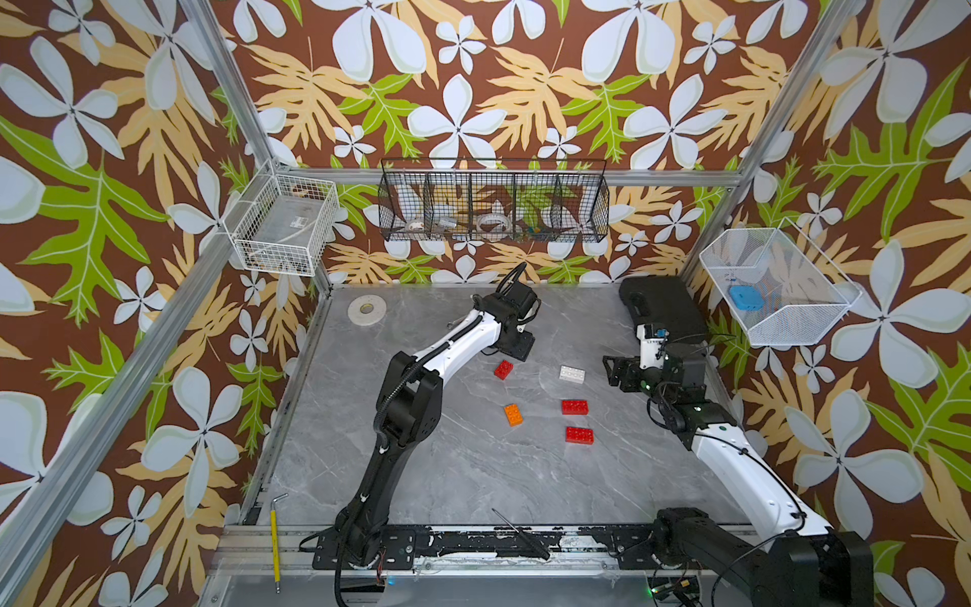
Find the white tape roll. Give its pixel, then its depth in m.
(365, 309), 1.157 m
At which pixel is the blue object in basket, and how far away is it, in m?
(747, 297), 0.836 m
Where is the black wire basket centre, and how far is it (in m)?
(472, 199), 0.983 m
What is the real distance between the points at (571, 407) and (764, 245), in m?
0.60
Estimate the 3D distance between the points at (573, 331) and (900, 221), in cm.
68.9
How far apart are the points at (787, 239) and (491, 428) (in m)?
0.79
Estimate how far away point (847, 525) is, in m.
0.68
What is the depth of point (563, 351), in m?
1.07
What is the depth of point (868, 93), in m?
0.65
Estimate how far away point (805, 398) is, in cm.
77.0
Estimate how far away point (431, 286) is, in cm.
126.5
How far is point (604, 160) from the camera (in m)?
0.92
